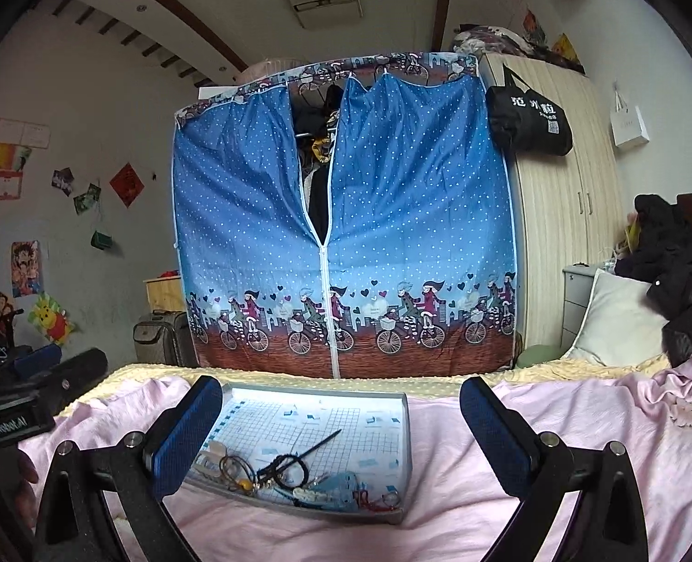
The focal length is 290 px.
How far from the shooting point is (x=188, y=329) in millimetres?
1336

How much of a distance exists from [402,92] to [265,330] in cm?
117.3

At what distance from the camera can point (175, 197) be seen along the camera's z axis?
3.995 feet

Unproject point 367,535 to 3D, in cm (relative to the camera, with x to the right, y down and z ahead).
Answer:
(2.4, 26.2, 20.5)

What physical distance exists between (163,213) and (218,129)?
1.763m

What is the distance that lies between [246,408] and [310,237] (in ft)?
2.465

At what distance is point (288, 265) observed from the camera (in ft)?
3.659

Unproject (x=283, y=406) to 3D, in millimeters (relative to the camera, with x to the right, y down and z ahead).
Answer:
(-115, 228, 477)

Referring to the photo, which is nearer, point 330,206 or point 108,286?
point 330,206

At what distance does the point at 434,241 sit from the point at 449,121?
50.3 centimetres

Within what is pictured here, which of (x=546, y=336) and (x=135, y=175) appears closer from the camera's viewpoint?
(x=546, y=336)

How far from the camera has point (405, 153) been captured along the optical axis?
1008mm

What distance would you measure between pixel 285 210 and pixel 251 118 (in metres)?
0.494

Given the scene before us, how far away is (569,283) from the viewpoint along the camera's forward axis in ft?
3.117

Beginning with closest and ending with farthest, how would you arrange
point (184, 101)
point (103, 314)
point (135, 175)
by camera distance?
point (103, 314) < point (135, 175) < point (184, 101)

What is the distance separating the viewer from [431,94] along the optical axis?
0.962m

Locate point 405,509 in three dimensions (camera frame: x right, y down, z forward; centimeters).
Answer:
(6.9, 25.5, 23.9)

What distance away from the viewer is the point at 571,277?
0.925 meters

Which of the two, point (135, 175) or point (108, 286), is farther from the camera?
point (135, 175)

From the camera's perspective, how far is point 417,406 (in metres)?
0.456

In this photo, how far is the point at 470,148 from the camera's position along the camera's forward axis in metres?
0.967

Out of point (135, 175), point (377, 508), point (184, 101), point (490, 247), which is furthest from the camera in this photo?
point (184, 101)

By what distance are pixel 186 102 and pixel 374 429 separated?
12.704 ft
